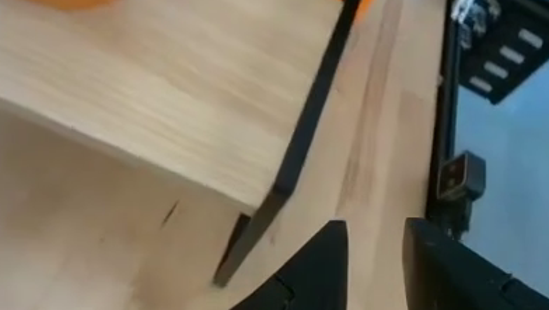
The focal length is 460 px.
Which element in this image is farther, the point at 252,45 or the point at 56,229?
the point at 56,229

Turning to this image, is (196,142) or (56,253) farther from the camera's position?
(56,253)

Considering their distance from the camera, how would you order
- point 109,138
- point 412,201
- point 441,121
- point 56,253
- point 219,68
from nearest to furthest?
point 109,138 → point 219,68 → point 56,253 → point 412,201 → point 441,121

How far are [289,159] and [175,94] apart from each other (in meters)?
0.084

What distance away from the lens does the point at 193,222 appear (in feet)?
1.263

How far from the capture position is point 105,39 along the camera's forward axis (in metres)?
0.272

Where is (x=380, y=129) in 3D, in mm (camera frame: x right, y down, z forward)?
(120, -28, 503)

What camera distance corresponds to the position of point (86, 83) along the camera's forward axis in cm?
25.3

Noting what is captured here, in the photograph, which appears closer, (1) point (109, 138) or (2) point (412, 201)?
(1) point (109, 138)

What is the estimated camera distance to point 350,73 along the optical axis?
0.534m

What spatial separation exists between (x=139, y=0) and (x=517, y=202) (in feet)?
5.905

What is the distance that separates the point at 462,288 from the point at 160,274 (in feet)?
1.041

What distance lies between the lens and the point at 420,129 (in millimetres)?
524

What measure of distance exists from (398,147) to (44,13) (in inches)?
14.18

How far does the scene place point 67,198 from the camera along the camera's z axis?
366 millimetres

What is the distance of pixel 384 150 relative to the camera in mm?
490

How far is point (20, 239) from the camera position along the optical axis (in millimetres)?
342

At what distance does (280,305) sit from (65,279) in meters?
0.318

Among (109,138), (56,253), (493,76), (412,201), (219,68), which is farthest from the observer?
(493,76)

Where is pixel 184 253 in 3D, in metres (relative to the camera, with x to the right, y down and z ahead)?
(-0.071, 0.078, 0.370)

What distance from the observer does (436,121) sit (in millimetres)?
546

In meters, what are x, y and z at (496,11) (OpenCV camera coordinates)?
(0.382, -0.246, 0.744)
